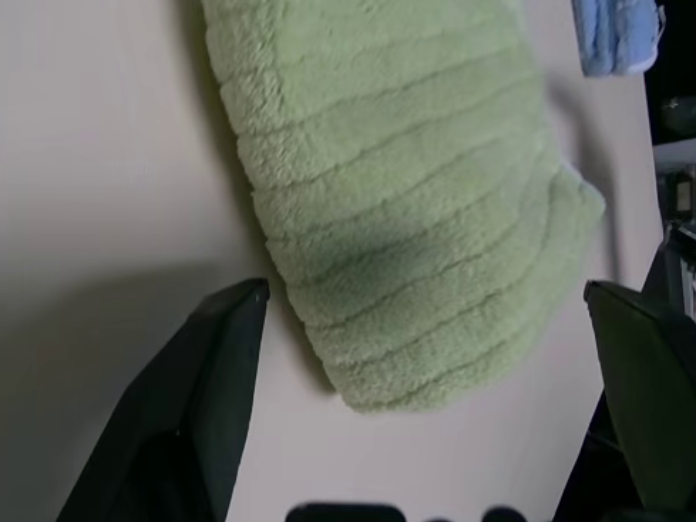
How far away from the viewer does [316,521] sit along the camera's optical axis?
0.065 m

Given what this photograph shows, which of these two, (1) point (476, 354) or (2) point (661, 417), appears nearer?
(2) point (661, 417)

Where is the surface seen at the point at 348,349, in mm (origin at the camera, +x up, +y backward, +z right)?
(-25, -159, 0)

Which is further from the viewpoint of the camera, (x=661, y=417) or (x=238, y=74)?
(x=238, y=74)

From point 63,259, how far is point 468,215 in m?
0.113

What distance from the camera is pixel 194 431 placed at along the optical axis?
0.258 feet

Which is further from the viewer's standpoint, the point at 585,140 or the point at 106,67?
the point at 585,140

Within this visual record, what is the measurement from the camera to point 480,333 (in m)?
0.175

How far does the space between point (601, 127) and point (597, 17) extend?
0.111 metres

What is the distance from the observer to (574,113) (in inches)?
17.01

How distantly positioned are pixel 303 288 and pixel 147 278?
0.041m

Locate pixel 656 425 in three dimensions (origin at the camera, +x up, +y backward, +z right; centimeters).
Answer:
(-2.6, -8.7, 4.9)

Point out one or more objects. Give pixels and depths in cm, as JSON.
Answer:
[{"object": "towel", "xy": [402, 216], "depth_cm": 15.8}]

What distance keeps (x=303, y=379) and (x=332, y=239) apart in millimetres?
47

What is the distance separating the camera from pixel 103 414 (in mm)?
121

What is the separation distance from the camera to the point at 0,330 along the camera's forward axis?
0.104m

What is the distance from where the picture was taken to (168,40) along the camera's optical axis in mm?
132

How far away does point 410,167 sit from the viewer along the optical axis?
16.1 centimetres
